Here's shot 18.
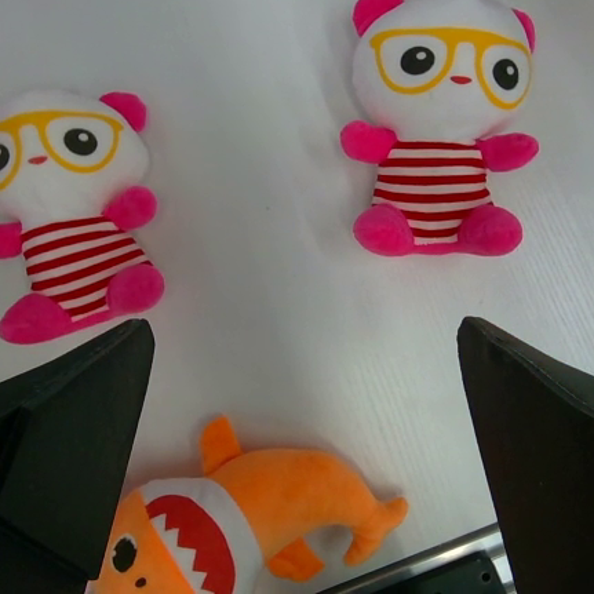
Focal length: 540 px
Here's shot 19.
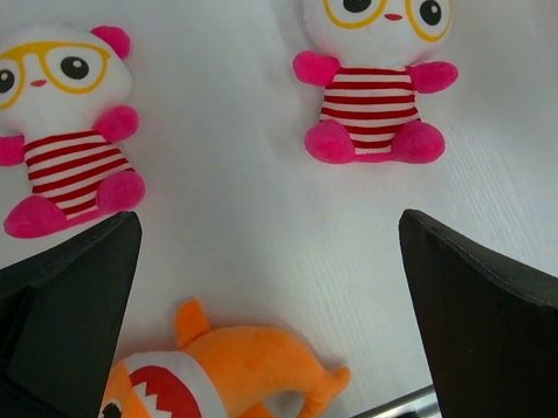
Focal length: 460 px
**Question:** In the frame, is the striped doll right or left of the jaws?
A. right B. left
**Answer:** A

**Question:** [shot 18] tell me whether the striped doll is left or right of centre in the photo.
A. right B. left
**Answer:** A

